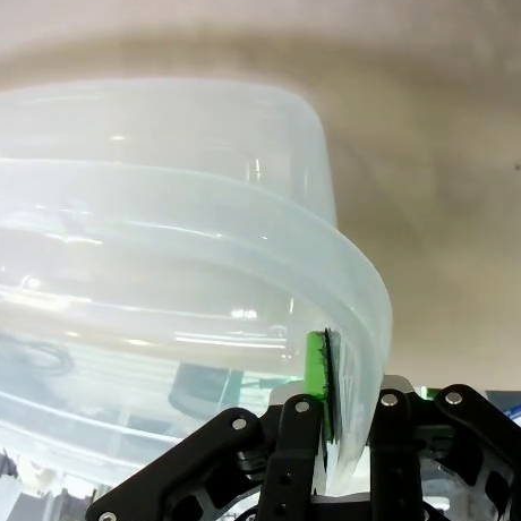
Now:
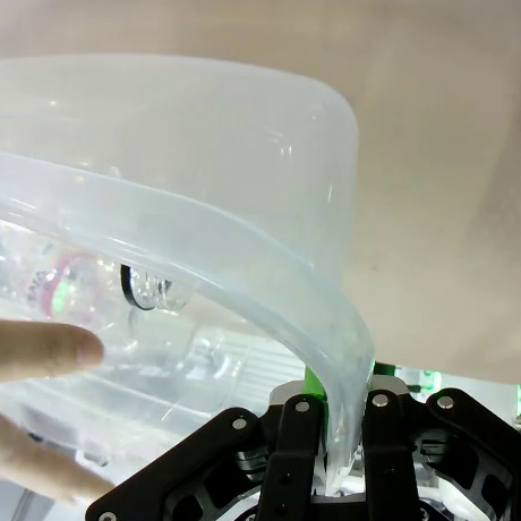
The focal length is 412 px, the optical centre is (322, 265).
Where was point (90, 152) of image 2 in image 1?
out of view
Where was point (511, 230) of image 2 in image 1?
[189, 52]
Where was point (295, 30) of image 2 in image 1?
out of view
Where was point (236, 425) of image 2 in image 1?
on the gripper
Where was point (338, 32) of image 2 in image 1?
out of view
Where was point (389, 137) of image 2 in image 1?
out of view
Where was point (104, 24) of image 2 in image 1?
out of view
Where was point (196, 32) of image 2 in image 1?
out of view
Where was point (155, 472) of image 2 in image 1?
on the gripper
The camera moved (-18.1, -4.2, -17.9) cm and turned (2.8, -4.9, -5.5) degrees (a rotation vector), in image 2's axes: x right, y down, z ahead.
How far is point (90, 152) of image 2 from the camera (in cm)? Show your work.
Same point in image 1: out of view, so can't triangulate
Estimated depth: about 28.9 cm
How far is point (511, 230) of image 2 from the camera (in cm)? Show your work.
Same point in image 1: (189, 52)
Lens distortion: too large to triangulate
Estimated depth: about 30.9 cm
